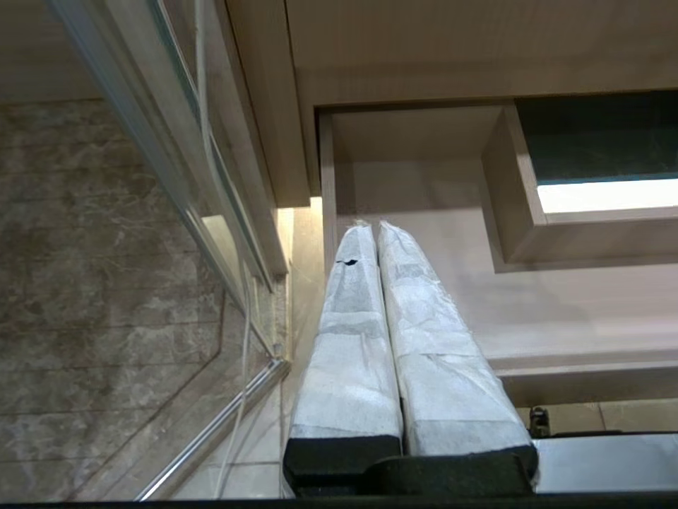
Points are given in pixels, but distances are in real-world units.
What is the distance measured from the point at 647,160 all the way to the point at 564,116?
0.469 ft

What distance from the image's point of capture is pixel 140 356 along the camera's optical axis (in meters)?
0.745

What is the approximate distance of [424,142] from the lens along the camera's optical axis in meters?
0.656

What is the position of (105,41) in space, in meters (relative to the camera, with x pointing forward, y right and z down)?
(0.242, -0.125, -0.113)

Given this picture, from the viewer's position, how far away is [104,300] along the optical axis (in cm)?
78.7

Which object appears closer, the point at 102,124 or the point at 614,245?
the point at 614,245

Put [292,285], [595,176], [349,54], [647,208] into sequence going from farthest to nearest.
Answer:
1. [292,285]
2. [595,176]
3. [647,208]
4. [349,54]

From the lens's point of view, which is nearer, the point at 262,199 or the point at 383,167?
the point at 262,199

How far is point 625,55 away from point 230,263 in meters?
0.494

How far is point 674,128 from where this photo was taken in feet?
2.509

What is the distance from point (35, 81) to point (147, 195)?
33.7cm

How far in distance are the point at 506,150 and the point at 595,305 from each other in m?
0.234

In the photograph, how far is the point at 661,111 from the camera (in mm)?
776

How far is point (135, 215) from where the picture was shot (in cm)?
86.6

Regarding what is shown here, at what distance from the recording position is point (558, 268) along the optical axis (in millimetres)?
625

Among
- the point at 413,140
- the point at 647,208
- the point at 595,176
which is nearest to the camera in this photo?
the point at 647,208

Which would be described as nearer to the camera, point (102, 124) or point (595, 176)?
point (595, 176)

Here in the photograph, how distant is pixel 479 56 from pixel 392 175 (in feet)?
0.702

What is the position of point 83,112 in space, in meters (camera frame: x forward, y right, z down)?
(0.956, -0.542, -0.298)

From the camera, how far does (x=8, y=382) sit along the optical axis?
71.8 centimetres

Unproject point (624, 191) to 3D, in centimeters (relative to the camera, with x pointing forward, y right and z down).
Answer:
(70.8, 43.1, -9.5)

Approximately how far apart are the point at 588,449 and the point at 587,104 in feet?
1.786

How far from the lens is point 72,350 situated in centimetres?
74.3
